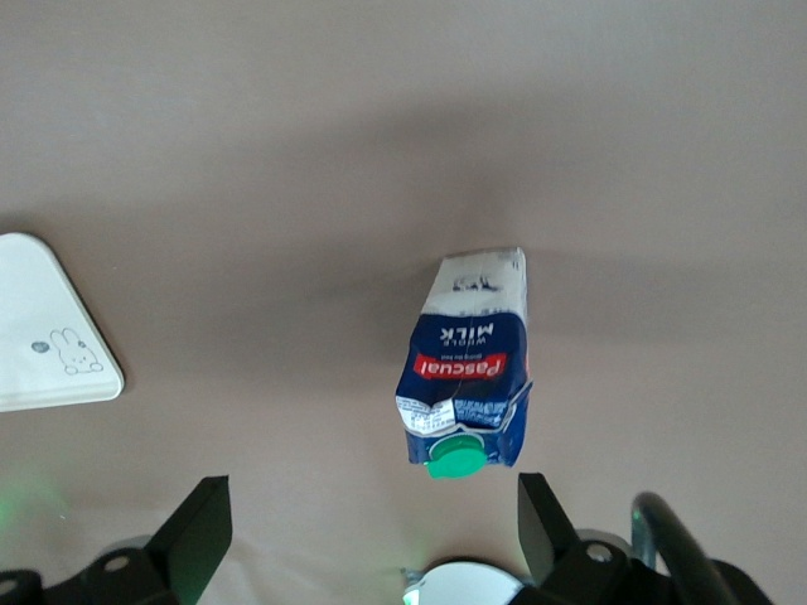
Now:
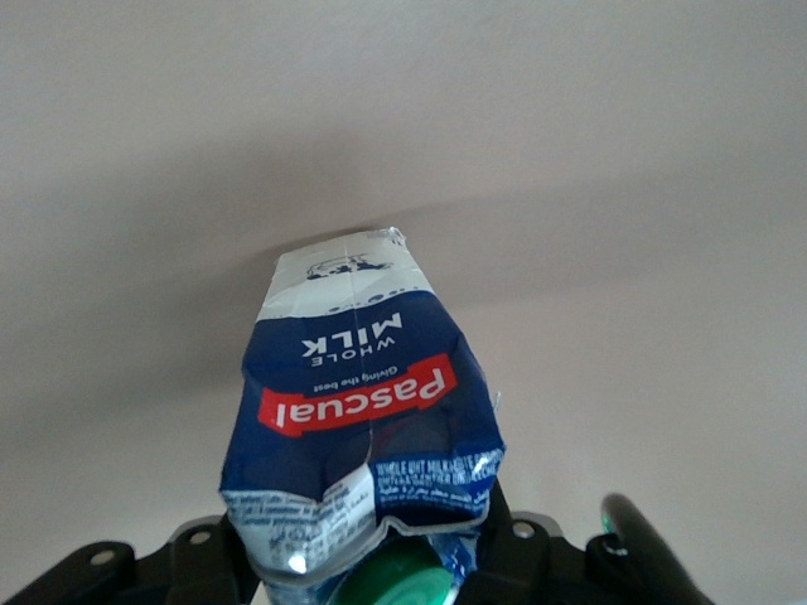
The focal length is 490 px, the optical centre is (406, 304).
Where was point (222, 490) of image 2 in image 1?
moved
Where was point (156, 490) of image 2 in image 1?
[308, 435]
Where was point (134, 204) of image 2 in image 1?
[327, 254]
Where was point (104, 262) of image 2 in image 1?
[303, 286]
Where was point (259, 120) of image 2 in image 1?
[411, 213]
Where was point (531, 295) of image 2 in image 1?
[594, 354]
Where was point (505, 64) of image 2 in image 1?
[588, 192]
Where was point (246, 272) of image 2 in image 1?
[389, 305]
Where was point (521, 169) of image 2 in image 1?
[594, 263]
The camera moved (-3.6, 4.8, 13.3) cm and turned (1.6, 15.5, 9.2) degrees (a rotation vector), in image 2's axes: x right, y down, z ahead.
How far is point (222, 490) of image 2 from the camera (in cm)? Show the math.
Match in image 1: it moved, so can't triangulate
Depth: about 10.1 cm
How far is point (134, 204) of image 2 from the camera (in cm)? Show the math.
Match in image 1: (327, 254)
Lens distortion: small
Corrected for the turn = (327, 254) rotated by (-1.6, -15.5, -9.2) degrees = (175, 290)
Disparity in y = 290 - 204 = 86 px
Pixels from centre = 290 - 304 = -14 px
Depth = (focal length * move down - pixels from centre * move ahead) / disparity = (490 * 4.8 - (-14) * 13.3) / 86 = (2352 - (-186.2)) / 86 = 2538.2 / 86 = 29.5 cm
